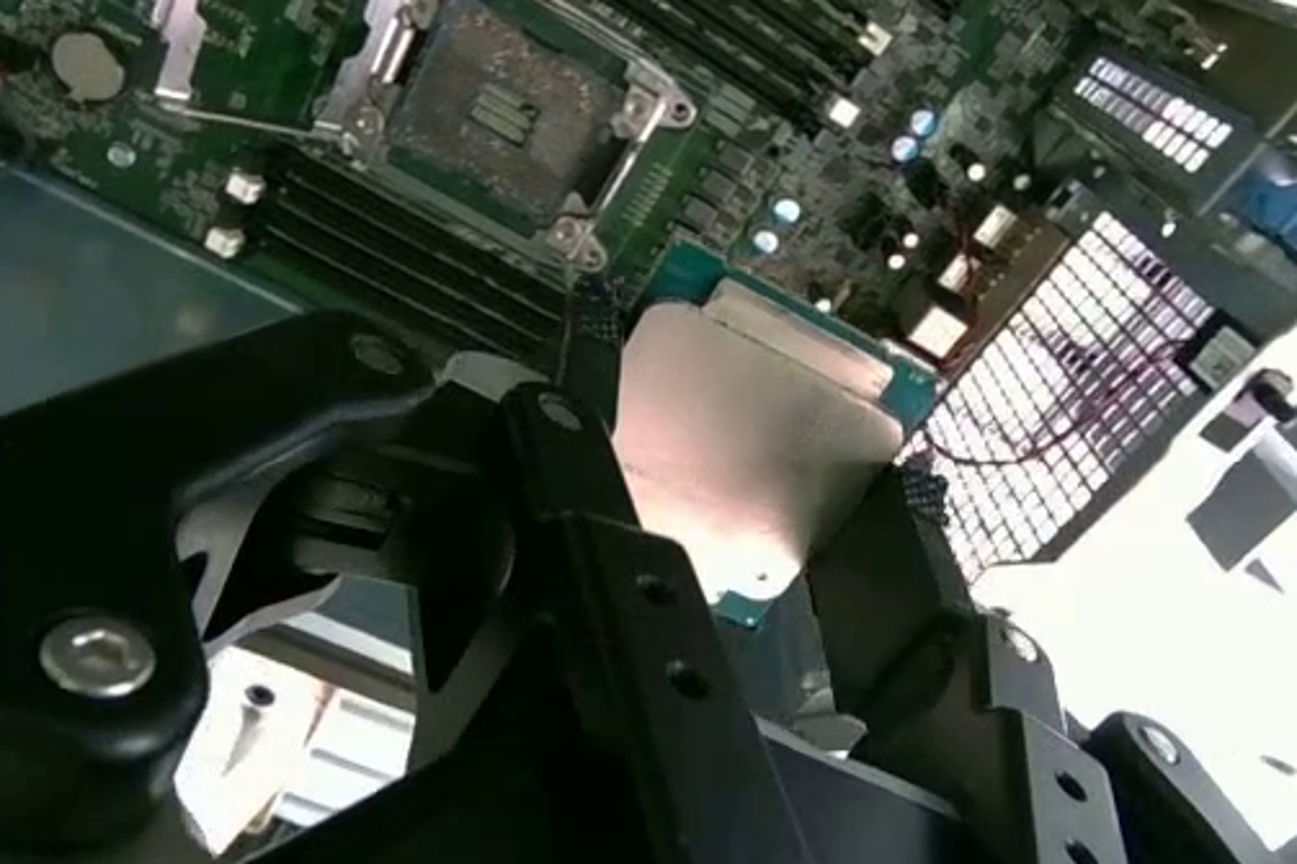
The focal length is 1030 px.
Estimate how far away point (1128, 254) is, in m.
0.281
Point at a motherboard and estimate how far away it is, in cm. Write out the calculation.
Location: (434, 104)
Opposite edges: (16, 121), (1048, 121)
Span in the image = 1048 − 16 = 1032 px
Physical span ≈ 32.3 cm
Distance = focal length × physical span ÷ span in the image = 1030 × 32.3 ÷ 1032 = 32.2 cm
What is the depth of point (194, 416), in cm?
8.5
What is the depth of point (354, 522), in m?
0.102
